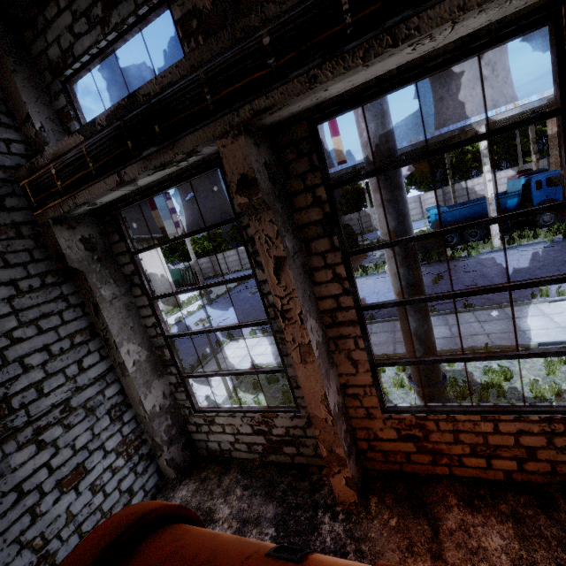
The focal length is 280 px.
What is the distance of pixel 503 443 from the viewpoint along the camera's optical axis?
4566 mm

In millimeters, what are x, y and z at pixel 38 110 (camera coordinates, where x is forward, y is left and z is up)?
(5473, 4729, 3326)

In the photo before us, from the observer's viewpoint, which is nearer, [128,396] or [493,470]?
[493,470]

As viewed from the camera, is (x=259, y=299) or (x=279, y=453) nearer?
(x=279, y=453)

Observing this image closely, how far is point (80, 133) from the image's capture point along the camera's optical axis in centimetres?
446

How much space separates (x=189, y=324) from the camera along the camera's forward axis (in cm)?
2308

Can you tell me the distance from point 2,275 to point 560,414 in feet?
30.0

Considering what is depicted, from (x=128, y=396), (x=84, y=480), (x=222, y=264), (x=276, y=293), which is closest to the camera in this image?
(x=276, y=293)

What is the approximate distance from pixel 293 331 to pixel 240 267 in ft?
144

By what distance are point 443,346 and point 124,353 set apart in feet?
32.0

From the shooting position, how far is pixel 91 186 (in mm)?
4773

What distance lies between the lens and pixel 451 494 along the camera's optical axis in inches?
189

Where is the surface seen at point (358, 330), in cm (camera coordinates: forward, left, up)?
(486, -130, -81)

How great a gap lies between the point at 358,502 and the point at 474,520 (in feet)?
5.71

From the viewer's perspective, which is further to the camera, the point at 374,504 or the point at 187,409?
the point at 187,409

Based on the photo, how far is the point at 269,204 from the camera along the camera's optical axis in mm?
3859

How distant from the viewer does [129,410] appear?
6.41 metres

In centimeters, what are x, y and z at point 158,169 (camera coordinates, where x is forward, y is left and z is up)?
(429, 188, 172)

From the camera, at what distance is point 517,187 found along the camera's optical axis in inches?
789

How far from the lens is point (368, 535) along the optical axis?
15.1ft

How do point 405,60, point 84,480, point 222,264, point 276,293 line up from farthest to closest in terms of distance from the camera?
point 222,264 > point 84,480 > point 276,293 > point 405,60

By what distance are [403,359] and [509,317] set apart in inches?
330

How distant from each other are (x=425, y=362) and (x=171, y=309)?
2855cm
